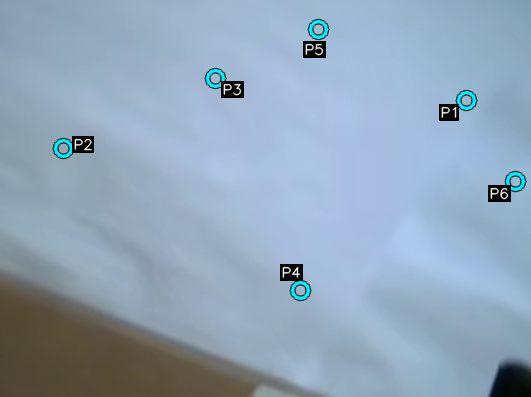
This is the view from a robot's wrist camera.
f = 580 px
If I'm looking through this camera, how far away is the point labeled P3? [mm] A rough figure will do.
609 millimeters.
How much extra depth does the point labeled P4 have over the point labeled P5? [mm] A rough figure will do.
110 millimeters.
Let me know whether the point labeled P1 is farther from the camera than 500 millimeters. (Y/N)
Y.
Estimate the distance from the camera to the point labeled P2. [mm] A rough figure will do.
620 millimeters.
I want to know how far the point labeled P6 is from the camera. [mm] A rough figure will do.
684 millimeters.
